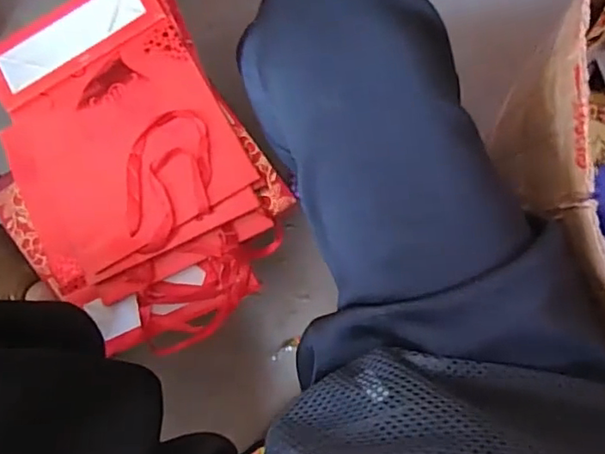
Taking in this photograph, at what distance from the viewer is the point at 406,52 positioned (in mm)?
285

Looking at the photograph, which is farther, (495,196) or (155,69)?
(155,69)

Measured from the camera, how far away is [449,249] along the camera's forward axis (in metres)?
0.30

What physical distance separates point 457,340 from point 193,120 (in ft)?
1.16

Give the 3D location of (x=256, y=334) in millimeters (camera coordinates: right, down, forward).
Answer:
(-64, 149, 772)

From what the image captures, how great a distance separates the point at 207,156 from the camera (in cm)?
54.5

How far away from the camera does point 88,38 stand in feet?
1.88

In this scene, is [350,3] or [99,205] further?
[99,205]

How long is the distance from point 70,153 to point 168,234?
0.13m

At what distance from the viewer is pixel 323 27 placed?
0.28m

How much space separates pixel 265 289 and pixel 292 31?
1.713 ft

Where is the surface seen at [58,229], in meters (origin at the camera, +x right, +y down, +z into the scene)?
(-0.252, 0.002, 0.576)

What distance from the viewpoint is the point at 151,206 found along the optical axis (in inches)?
21.45

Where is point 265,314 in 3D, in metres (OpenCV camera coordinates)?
(-0.052, 0.121, 0.774)

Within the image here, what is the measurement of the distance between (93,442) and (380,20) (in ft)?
1.01

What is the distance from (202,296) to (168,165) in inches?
5.27

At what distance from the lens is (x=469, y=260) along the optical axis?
0.985ft

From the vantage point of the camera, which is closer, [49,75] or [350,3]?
[350,3]

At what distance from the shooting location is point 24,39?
579 millimetres

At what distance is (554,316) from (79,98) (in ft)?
1.57

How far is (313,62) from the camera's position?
28.3 cm
